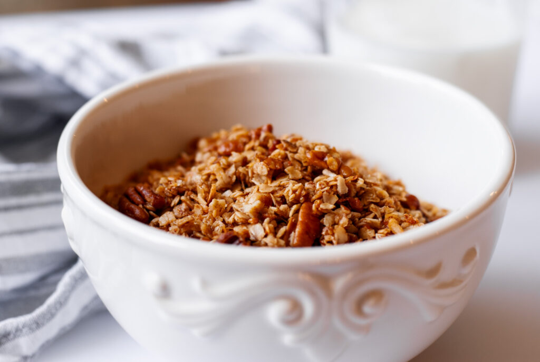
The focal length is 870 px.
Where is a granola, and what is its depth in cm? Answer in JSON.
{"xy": [269, 194], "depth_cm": 30.6}
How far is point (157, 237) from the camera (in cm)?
25.3
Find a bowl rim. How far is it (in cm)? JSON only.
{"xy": [257, 253], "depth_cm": 24.8}
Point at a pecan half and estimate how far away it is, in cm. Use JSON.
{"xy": [306, 227], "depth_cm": 29.0}
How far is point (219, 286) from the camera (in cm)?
25.3
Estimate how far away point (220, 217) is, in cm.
30.6
